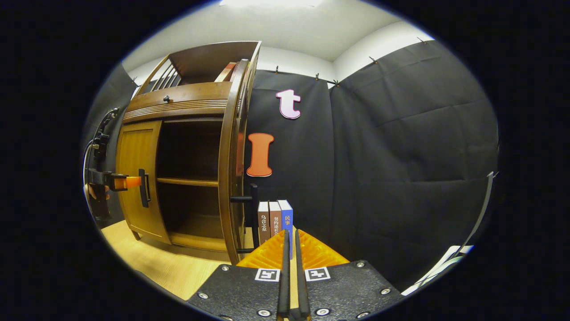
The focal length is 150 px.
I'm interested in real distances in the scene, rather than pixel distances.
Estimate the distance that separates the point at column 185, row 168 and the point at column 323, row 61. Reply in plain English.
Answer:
Going straight from the point at column 185, row 168 to the point at column 323, row 61 covers 275.0 cm.
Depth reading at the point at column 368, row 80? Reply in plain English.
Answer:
From the lens, the point at column 368, row 80 is about 72.7 cm away.
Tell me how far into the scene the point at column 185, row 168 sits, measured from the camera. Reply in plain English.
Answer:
In this image, the depth of the point at column 185, row 168 is roughly 68.9 cm.
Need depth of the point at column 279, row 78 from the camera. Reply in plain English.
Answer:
As far as I can tell, the point at column 279, row 78 is 104.0 cm from the camera.
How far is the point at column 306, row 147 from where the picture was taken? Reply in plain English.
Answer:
The camera sees the point at column 306, row 147 at a depth of 104.1 cm.
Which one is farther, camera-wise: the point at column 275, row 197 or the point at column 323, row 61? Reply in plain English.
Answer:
Of the point at column 275, row 197 and the point at column 323, row 61, the more remote from the camera is the point at column 323, row 61.
